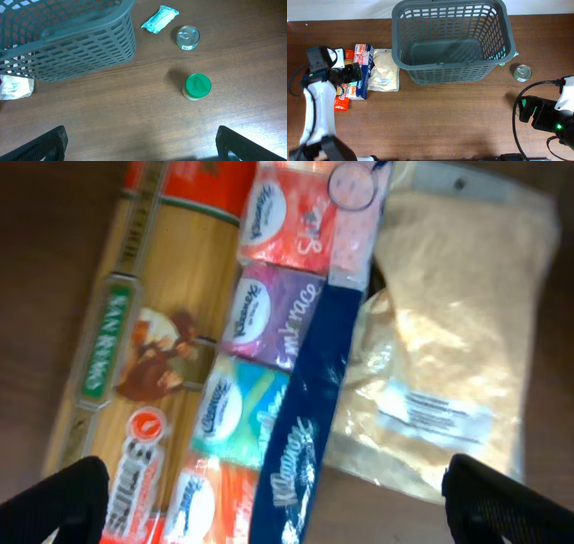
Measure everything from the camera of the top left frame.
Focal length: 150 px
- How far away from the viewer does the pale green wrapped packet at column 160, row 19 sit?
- About 19.8 inches
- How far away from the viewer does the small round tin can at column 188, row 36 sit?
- About 18.8 inches
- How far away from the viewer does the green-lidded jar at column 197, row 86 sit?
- About 15.1 inches
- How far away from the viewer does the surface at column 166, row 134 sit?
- About 17.5 inches
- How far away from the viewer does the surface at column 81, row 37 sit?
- About 11.0 inches
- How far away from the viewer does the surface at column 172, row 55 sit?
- About 19.8 inches
